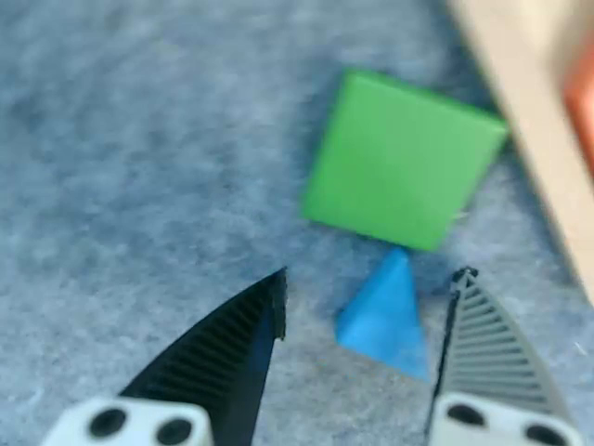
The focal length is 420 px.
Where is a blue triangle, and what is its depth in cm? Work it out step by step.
Position in the image: (385, 319)
Edges: (336, 326), (418, 312)
Apparent span = √((418 − 336)² + (326 − 312)²) = 83 px
Actual span ≈ 2.4 cm
Depth = focal length × actual span ÷ apparent span = 420 × 2.4 ÷ 83 = 12.1 cm
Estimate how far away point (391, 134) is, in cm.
8.9
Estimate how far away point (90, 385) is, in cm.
14.9
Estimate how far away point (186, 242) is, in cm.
11.8
